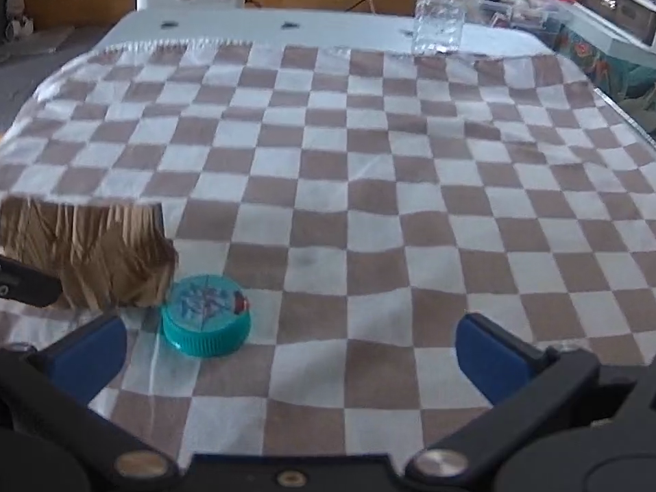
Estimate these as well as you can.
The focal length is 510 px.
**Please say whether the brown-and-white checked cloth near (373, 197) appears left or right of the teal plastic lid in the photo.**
right

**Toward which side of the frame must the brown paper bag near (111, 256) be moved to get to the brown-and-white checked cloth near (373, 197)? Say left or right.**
right

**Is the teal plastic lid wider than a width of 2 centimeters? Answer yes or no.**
yes

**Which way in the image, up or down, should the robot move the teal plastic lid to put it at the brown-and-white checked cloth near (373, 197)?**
up

